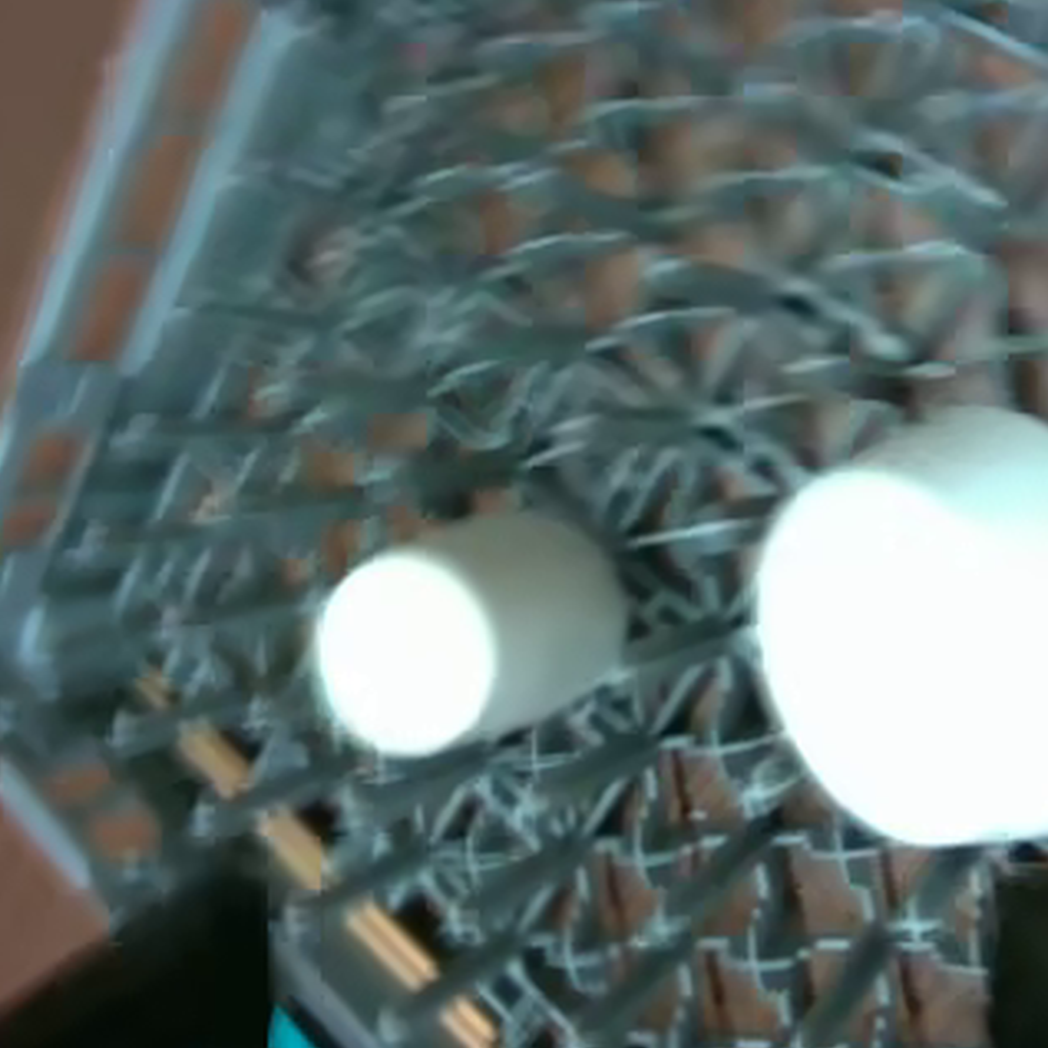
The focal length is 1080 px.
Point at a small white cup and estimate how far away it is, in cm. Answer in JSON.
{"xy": [474, 619], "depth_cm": 30.6}
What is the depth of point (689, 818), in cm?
40.2
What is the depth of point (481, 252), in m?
0.42
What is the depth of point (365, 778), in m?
0.47
